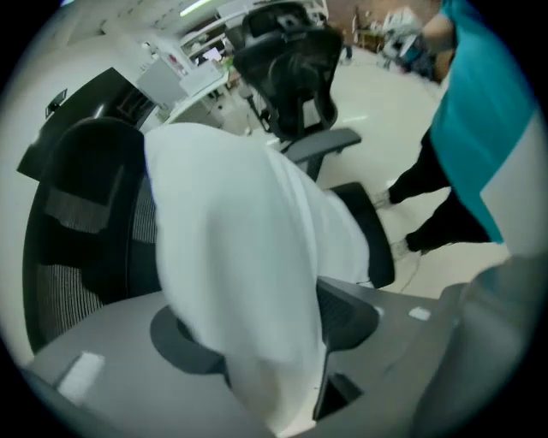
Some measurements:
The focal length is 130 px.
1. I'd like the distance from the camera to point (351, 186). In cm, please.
About 56.7 cm
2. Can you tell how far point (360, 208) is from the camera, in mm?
About 522 mm
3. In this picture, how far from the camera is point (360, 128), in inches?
About 41.1 in
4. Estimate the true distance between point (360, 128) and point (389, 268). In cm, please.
About 138.0 cm
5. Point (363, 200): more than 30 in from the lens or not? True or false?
False
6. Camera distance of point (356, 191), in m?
About 0.554 m
